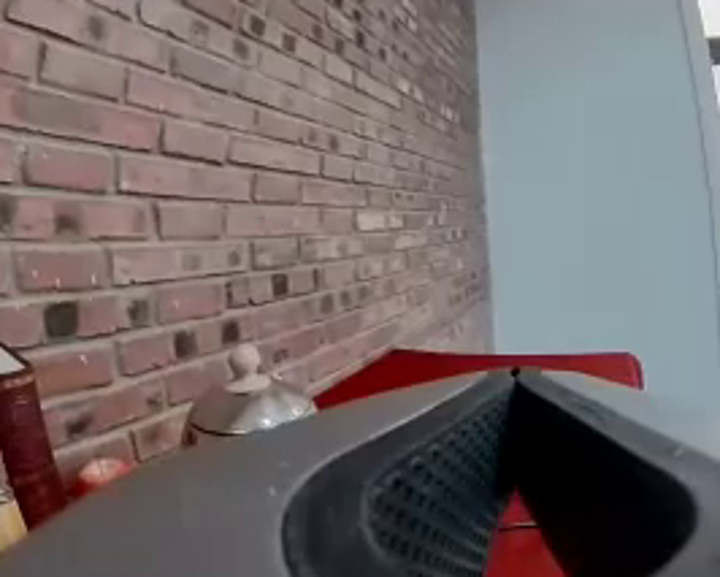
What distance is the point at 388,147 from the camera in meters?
1.092

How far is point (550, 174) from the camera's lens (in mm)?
1646

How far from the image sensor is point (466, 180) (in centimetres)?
162.8

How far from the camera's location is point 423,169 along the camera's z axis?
1.275m

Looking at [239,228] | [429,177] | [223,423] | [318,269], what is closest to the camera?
[223,423]

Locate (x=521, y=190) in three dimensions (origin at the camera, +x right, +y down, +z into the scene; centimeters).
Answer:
(72.0, -43.0, 173.0)

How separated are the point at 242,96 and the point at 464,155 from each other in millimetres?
1131

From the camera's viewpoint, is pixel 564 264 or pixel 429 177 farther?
pixel 564 264

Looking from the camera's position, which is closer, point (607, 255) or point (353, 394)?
point (353, 394)

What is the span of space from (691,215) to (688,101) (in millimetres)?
529

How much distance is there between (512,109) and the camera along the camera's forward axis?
66.30 inches

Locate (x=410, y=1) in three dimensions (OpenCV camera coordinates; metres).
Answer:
(0.110, -0.930, 1.139)

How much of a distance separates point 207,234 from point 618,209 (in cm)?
160.9

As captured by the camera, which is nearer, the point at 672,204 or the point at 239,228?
the point at 239,228

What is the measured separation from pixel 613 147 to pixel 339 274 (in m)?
1.371

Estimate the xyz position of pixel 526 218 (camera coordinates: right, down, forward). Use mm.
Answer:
(742, -302, 1739)

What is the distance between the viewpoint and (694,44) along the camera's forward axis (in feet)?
3.867

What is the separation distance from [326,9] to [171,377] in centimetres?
79.0

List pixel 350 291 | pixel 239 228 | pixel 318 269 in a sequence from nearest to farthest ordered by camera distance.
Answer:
pixel 239 228
pixel 318 269
pixel 350 291

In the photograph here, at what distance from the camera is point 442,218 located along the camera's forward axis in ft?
4.619

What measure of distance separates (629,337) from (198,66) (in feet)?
6.016

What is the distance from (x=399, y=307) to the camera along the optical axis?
116.6 cm

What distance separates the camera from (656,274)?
147.8 cm
